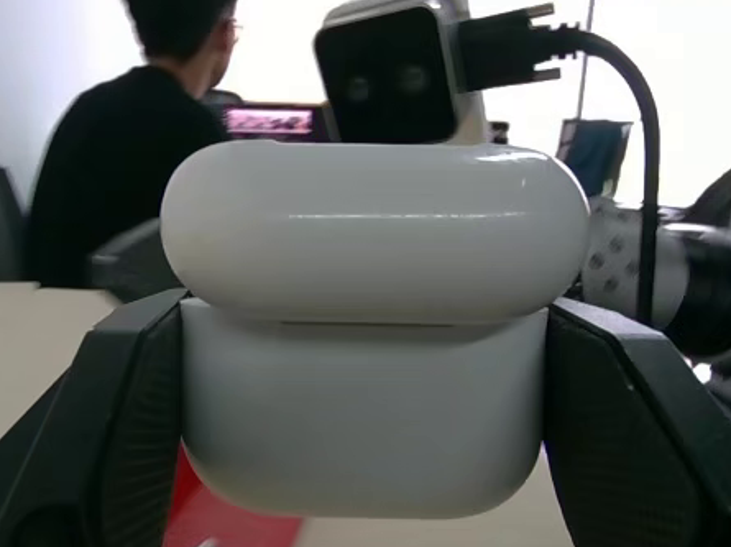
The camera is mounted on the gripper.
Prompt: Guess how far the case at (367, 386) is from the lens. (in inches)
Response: Roughly 3.4 in.

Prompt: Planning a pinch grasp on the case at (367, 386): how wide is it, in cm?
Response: Roughly 4.9 cm.

